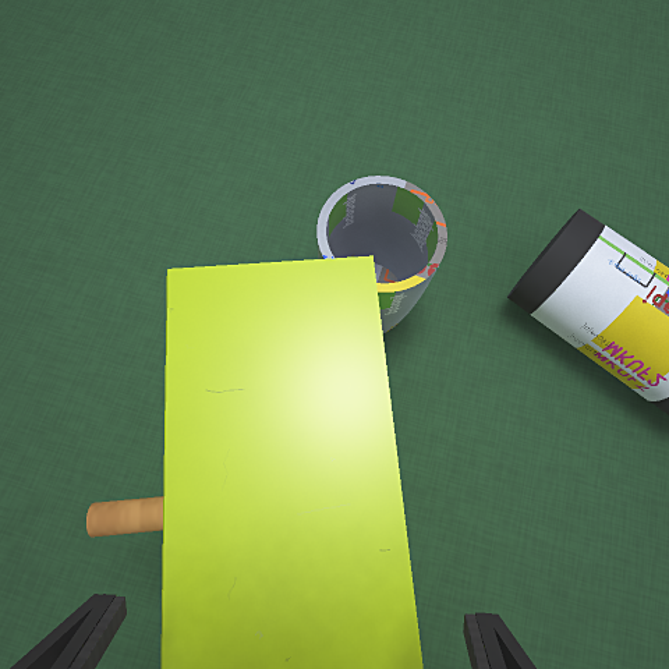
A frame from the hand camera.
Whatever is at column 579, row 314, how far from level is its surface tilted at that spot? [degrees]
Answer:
62
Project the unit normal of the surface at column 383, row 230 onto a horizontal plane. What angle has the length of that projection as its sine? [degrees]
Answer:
86
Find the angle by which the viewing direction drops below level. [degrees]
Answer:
72
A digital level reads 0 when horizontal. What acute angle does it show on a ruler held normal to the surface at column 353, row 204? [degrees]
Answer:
1
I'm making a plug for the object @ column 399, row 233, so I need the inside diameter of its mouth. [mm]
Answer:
49
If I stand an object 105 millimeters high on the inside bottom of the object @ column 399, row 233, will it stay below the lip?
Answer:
Nope.
